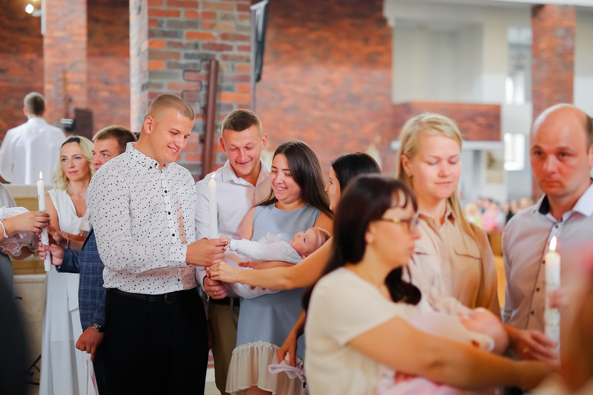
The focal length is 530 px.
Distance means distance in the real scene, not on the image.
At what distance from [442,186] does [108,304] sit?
143 cm

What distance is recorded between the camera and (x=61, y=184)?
2836mm

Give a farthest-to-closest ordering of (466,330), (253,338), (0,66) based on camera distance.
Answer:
(0,66)
(253,338)
(466,330)

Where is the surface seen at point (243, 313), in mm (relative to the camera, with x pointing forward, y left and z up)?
(2092, 208, -460)

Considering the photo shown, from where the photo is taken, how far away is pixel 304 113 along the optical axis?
11539mm

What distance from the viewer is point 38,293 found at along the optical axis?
11.0ft

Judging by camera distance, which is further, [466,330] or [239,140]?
[239,140]

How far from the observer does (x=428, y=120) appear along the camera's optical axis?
1.37 m

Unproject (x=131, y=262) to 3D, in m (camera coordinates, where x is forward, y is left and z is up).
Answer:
(1.90, 0.59, -0.23)

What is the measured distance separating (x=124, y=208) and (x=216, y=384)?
991mm

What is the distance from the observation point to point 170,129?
2037mm

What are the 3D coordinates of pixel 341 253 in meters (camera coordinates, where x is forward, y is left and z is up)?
(1.26, -0.11, -0.13)

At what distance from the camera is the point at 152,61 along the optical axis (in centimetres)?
342

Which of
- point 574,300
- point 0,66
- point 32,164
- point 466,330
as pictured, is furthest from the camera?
point 0,66

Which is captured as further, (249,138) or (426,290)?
(249,138)

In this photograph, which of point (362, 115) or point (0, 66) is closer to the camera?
point (0, 66)

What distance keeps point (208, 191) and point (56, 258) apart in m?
0.78

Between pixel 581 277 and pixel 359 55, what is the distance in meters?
11.3

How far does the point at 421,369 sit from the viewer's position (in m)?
1.13

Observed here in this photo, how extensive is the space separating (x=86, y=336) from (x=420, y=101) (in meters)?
10.3

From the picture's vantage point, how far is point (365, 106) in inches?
468

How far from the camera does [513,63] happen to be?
1516 cm

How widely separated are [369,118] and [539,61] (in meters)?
3.60
